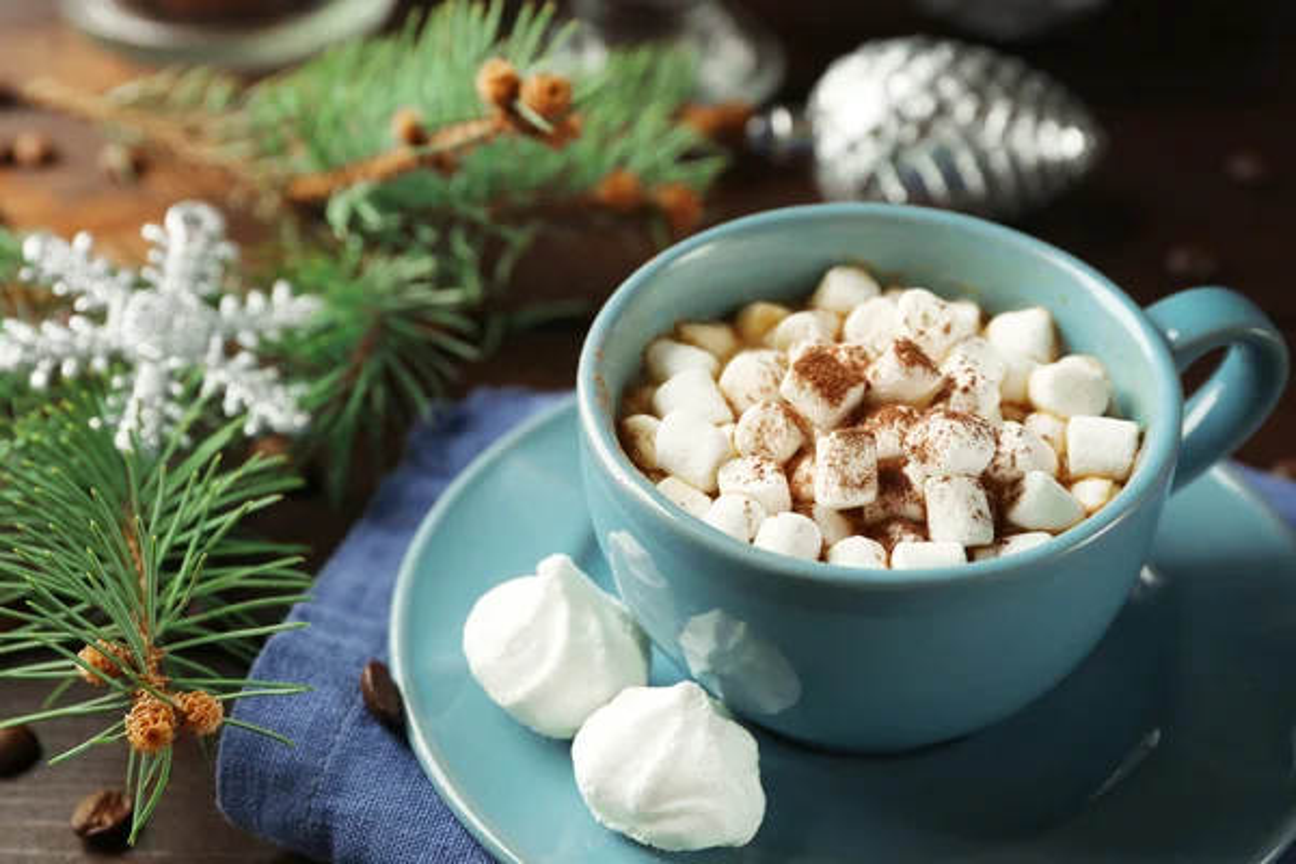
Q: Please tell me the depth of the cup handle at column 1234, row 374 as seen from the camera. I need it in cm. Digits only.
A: 42.7
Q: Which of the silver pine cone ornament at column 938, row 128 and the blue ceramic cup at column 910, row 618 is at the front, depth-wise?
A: blue ceramic cup
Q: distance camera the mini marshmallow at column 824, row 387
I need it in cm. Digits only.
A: 40.9
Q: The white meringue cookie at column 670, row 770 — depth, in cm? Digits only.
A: 38.4
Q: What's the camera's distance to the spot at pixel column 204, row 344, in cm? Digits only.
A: 47.7
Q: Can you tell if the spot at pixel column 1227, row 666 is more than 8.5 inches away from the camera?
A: Yes
